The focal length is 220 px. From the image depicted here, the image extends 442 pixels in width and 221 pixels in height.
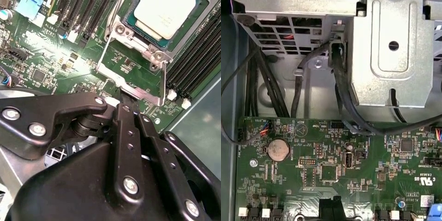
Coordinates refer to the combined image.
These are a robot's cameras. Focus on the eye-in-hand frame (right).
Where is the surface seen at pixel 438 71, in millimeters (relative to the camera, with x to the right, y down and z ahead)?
(111, -41, 234)

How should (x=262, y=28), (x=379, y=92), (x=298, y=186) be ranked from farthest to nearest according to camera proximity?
(x=298, y=186) → (x=262, y=28) → (x=379, y=92)

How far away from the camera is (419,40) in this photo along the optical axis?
0.132 m

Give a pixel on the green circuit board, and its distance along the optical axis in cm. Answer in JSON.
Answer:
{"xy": [325, 149], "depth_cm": 20.7}

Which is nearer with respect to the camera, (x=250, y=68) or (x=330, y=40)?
(x=330, y=40)

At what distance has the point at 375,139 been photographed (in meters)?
0.211

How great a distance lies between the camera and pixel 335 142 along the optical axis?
20.8cm

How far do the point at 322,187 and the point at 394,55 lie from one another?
13.8 centimetres

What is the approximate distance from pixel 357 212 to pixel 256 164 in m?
0.107

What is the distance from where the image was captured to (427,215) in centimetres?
20.9

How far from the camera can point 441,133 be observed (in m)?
0.195

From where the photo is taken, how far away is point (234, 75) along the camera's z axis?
0.177m

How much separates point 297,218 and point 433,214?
130 mm

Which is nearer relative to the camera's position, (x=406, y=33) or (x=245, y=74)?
(x=406, y=33)

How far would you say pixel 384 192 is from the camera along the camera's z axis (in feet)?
0.686

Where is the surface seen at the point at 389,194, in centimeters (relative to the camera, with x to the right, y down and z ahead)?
(5.6, 8.1, 20.9)

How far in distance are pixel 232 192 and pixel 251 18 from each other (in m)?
0.154

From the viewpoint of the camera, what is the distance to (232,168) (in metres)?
0.195
